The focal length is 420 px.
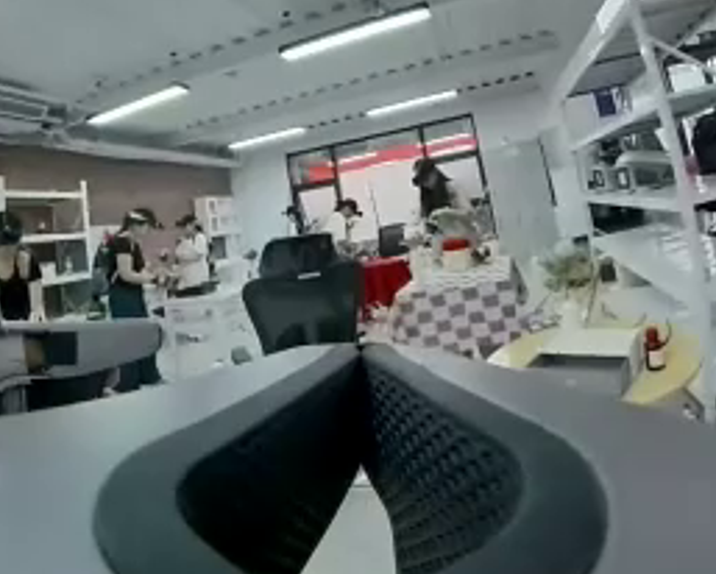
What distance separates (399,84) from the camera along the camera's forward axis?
426.9 cm

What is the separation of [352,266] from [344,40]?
1845mm

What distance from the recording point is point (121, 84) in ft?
11.447

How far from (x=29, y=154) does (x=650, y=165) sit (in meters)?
5.725

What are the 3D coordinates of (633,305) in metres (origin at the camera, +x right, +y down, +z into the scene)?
(2.013, 0.248, 2.888)

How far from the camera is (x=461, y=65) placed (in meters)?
4.088

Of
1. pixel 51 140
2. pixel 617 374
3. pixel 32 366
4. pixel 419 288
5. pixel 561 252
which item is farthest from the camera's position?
pixel 51 140

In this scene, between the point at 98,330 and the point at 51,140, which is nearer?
the point at 98,330

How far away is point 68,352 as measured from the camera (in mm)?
234

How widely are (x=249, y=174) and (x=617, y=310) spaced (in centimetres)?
434.2

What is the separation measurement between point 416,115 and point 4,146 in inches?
183.16

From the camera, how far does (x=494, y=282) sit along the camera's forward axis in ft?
6.990

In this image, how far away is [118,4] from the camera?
2.157 m

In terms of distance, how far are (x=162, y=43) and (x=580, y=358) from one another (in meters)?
3.544

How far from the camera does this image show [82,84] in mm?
3318

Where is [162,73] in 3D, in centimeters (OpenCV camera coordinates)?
(-188.8, -188.6, 338.3)

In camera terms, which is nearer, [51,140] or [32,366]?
[32,366]

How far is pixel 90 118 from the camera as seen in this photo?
11.229ft

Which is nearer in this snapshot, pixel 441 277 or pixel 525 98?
pixel 441 277

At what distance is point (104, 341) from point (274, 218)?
16.972 ft

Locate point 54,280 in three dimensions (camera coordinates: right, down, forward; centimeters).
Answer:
(-291.5, 11.5, 369.8)

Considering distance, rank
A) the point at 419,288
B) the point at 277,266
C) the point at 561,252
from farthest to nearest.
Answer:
the point at 419,288 > the point at 277,266 > the point at 561,252

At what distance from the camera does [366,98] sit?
4.393 metres
